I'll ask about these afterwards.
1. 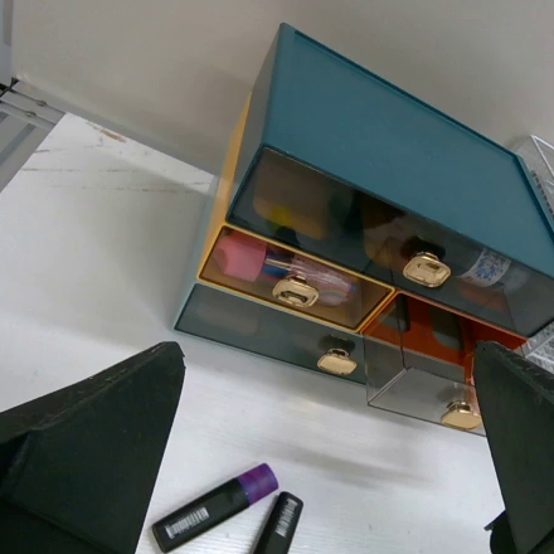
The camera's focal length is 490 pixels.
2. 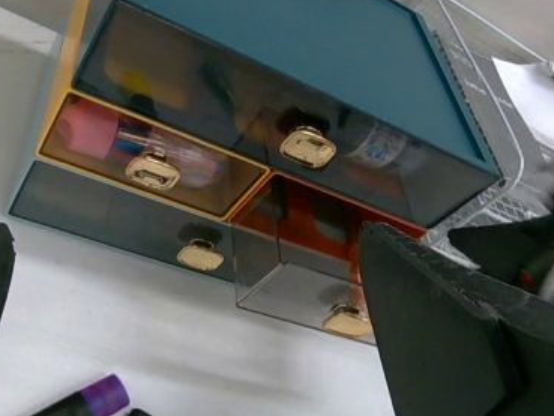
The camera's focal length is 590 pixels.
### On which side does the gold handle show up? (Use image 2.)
Left

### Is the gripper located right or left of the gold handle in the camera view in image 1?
Left

